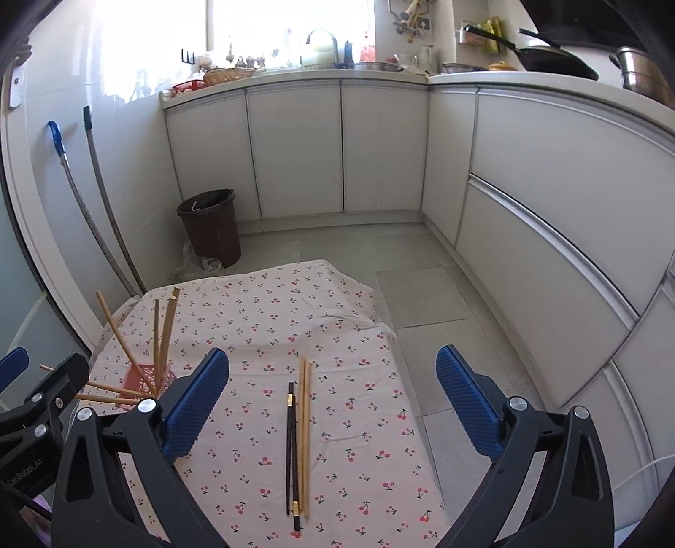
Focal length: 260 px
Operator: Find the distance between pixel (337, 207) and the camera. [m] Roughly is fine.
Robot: 1.22 m
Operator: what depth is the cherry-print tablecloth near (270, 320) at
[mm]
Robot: 458 mm
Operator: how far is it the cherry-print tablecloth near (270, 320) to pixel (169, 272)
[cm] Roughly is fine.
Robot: 78 cm
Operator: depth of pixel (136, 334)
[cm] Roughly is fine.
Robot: 43 cm
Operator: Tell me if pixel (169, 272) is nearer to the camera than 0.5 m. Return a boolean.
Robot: false
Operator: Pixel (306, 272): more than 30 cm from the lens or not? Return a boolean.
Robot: true
